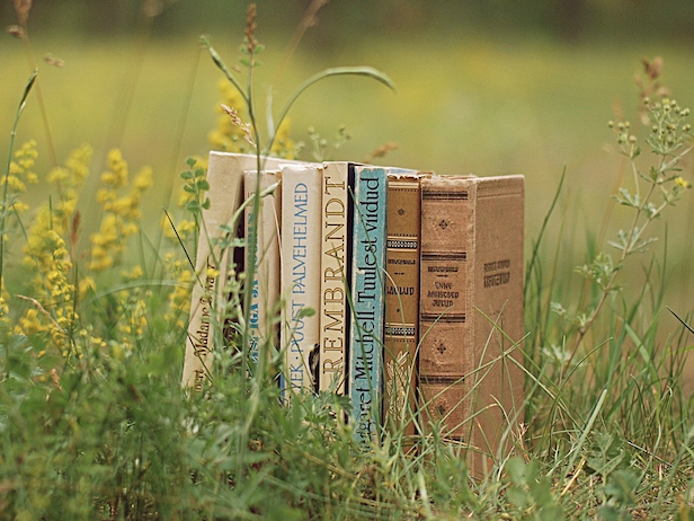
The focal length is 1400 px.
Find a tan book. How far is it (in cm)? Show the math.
Pixel: (473, 314)
Edges: (471, 178), (475, 476)
Size in the image = sqrt((475 - 471)**2 + (476 - 178)**2) = 298 px
Physical size ~ 21.6 cm
Distance = focal length * physical size / size in the image = 1400 * 21.6 / 298 = 101.5 cm
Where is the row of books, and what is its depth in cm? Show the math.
Pixel: (368, 291)
Edges: (203, 220), (521, 359)
Size in the image = sqrt((521 - 203)**2 + (359 - 220)**2) = 347 px
Physical size ~ 25.1 cm
Distance = focal length * physical size / size in the image = 1400 * 25.1 / 347 = 101.3 cm
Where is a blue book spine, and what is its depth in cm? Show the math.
Pixel: (367, 302)
Edges: (365, 444), (370, 167)
Size in the image = sqrt((370 - 365)**2 + (444 - 167)**2) = 277 px
Physical size ~ 19.8 cm
Distance = focal length * physical size / size in the image = 1400 * 19.8 / 277 = 100.1 cm
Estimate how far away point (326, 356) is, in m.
1.01
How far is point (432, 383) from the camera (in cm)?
101.6
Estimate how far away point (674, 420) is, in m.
1.06
